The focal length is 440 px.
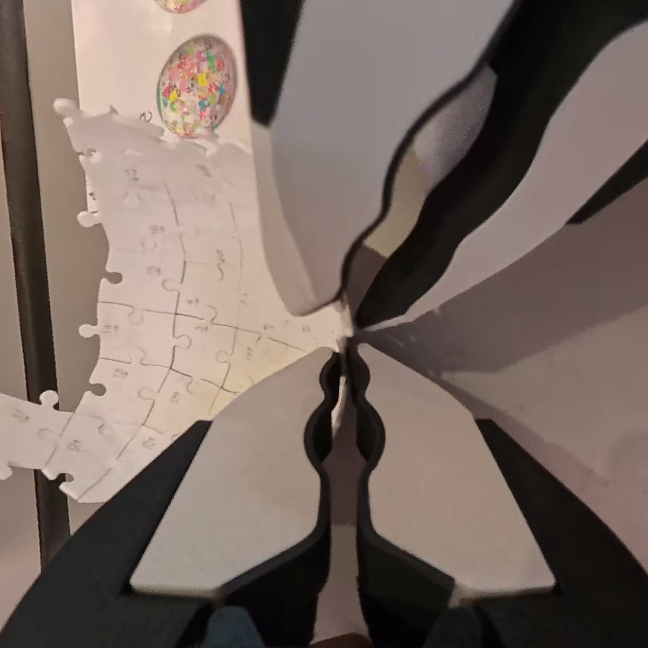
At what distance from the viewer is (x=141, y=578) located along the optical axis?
0.200ft

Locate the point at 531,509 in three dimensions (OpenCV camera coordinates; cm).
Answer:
(3.6, 3.2, 6.9)

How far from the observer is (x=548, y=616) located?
2.06 inches

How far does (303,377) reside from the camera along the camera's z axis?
4.28 inches

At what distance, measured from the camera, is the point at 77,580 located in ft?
0.201

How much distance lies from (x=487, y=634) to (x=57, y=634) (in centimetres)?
5.7

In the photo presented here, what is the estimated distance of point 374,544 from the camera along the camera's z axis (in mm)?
64

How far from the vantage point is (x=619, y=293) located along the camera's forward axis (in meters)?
0.154

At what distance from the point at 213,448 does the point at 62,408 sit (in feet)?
0.639

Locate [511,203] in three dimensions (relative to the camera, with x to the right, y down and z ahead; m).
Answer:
(0.038, -0.023, 0.088)

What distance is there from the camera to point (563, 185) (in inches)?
3.41

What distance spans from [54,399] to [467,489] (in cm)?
16.1

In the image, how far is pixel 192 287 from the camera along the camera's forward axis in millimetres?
183

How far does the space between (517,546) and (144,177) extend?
163mm

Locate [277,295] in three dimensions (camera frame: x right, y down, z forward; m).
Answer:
(-0.017, -0.008, 0.176)

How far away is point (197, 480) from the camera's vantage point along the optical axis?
0.258 feet
